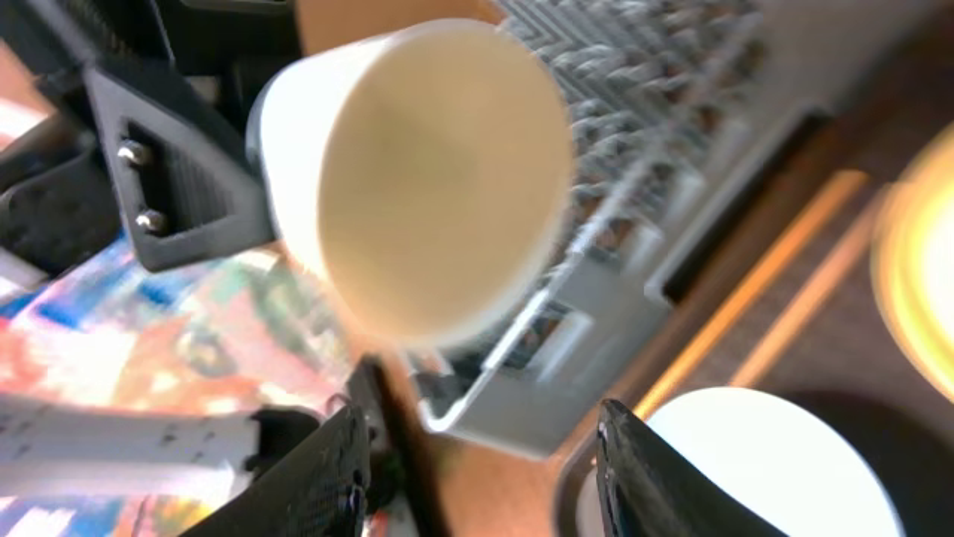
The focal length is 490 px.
(1) Which way is the dish rack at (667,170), left or right of the gripper jaws?
Solution: right
(2) What is the distance between the camera and the dish rack in centimetres? Roughly is fine.
Solution: 28
